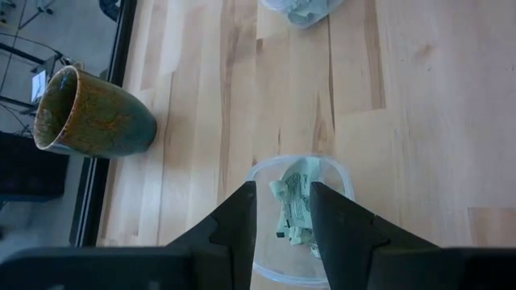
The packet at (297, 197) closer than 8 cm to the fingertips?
No.

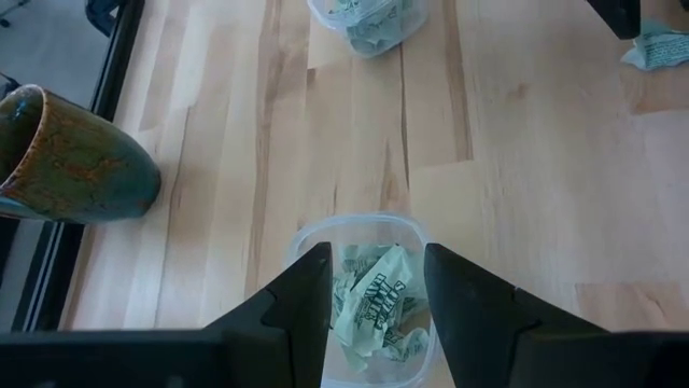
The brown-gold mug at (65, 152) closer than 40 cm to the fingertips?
Yes.

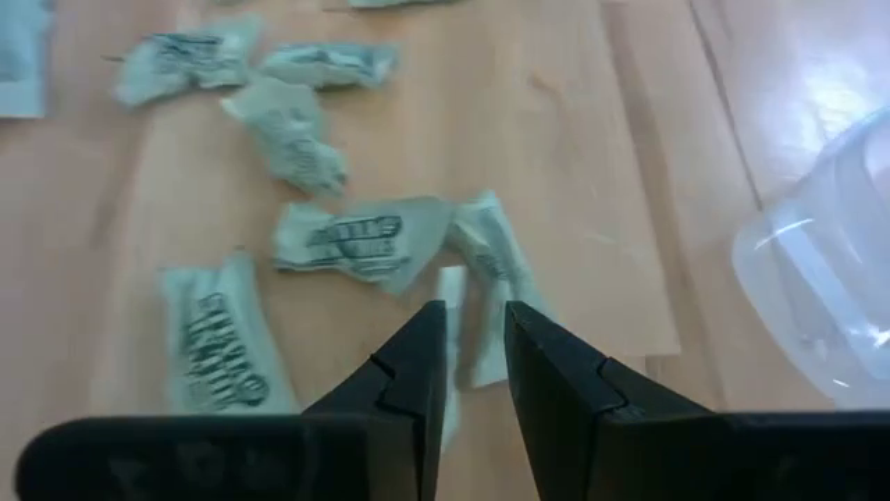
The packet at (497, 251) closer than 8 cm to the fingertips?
Yes.

